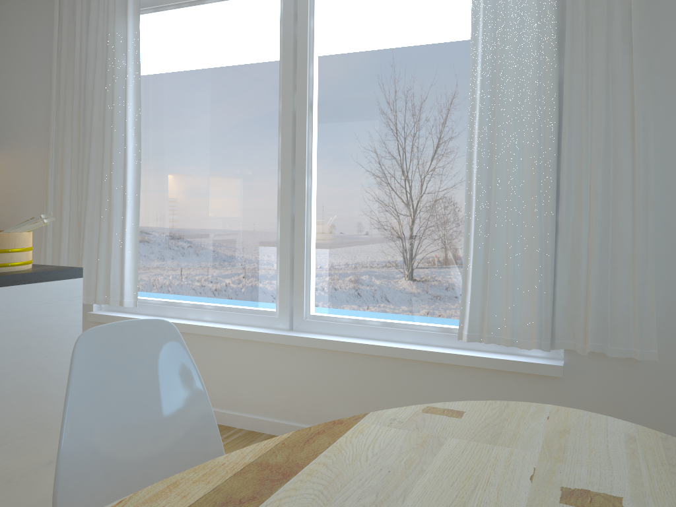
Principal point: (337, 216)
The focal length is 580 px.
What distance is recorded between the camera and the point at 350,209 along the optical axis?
3015 mm

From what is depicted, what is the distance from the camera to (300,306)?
3.09 m

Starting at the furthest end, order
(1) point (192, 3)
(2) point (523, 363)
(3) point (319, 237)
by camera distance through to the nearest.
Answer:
(1) point (192, 3)
(3) point (319, 237)
(2) point (523, 363)

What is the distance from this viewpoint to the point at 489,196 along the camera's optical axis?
8.49 feet

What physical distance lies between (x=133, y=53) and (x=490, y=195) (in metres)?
2.24

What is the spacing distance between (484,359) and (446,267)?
1.51 ft

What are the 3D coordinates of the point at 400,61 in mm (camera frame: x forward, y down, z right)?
(2905, -770, 310)

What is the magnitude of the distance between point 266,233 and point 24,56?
7.04 ft

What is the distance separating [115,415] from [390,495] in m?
0.76

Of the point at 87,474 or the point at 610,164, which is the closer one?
the point at 87,474

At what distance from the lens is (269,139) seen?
3214 millimetres

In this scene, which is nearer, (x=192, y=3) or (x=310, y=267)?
(x=310, y=267)

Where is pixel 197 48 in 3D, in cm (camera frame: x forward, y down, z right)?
(342, -98, -82)

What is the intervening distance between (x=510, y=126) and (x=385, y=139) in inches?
26.1

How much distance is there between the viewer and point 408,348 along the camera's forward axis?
274cm

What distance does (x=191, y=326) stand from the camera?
3252 millimetres

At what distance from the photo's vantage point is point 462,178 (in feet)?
9.11

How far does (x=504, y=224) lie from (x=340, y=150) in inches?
37.6

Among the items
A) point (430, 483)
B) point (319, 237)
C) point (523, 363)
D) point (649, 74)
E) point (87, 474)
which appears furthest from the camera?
point (319, 237)

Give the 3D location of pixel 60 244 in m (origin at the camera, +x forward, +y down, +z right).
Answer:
(3.58, 0.17, -1.70)

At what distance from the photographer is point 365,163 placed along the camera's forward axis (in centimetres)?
298

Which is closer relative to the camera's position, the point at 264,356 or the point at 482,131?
the point at 482,131

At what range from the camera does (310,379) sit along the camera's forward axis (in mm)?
3003
